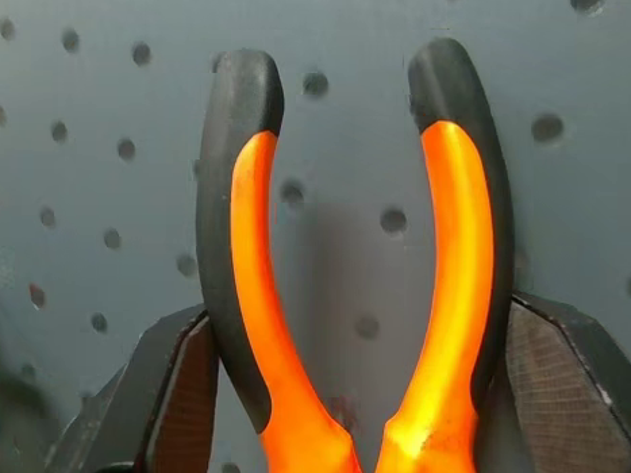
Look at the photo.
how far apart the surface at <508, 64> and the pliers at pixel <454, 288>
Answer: 47 millimeters
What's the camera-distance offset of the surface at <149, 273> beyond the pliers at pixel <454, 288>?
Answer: 49 millimeters
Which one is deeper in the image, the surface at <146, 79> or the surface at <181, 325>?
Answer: The surface at <146, 79>
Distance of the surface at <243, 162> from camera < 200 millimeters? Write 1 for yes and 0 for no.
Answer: 1
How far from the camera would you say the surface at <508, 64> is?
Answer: 105 millimeters
